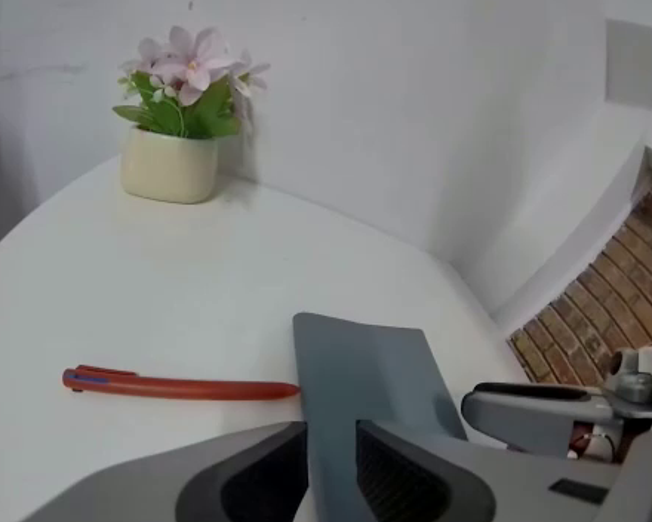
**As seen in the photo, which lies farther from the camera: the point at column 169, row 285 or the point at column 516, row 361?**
point at column 516, row 361

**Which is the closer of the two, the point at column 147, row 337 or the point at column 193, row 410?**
point at column 193, row 410

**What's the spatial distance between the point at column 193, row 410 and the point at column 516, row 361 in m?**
0.564

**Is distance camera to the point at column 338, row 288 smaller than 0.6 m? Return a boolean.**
true

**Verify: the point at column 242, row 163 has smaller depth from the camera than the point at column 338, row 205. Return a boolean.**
true

